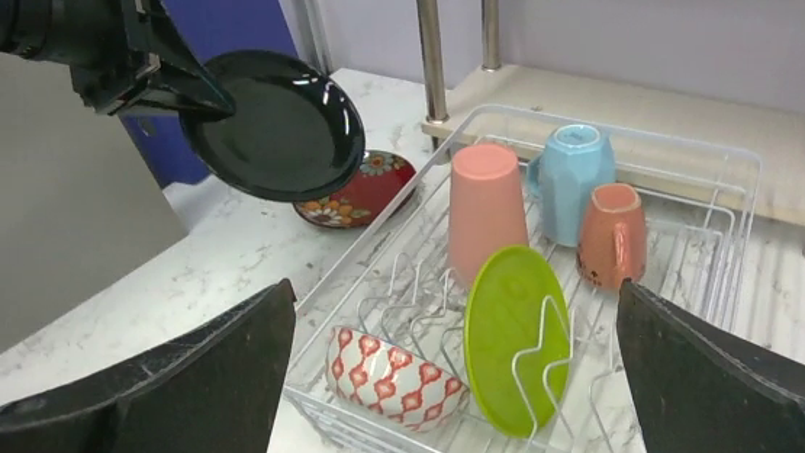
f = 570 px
> With respect to the gripper, is the black plate at <292, 144> located on the left or on the right?
Confirmed: left.
> Which is closer to your fingertips, the green plate at <514, 282> or the bowl at <372, 373>?
The closer one is the bowl.
> How far ahead, along the approach direction, is the black plate at <292, 144> from the gripper fingers? Give it in millimeters. A rough figure will do.
Approximately 279mm.
